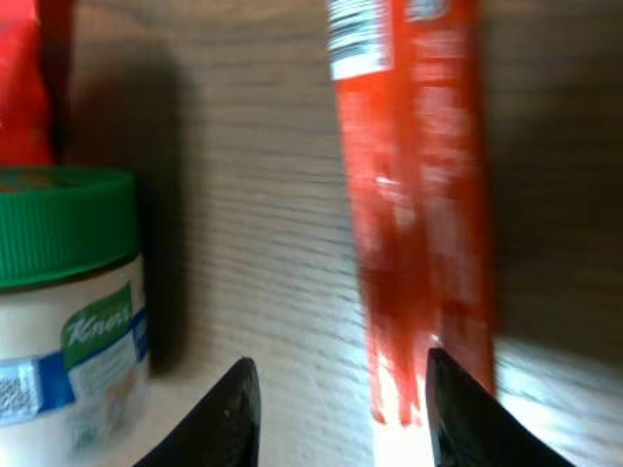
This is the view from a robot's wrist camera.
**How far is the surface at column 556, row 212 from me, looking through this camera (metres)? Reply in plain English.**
The camera sees the surface at column 556, row 212 at a depth of 0.090 m.

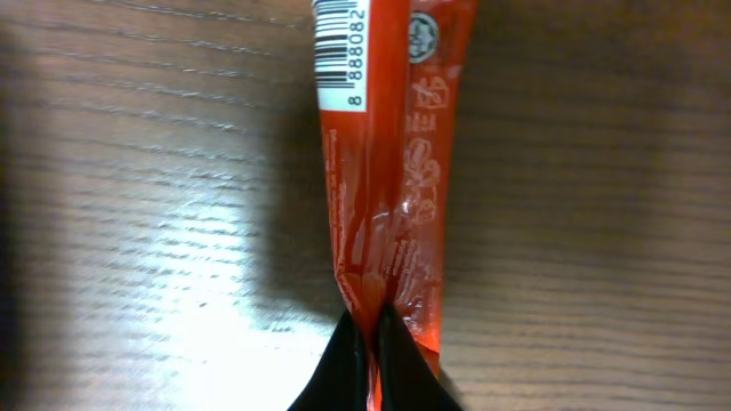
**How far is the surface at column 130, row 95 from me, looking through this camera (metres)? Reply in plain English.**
The camera sees the surface at column 130, row 95 at a depth of 0.080 m.

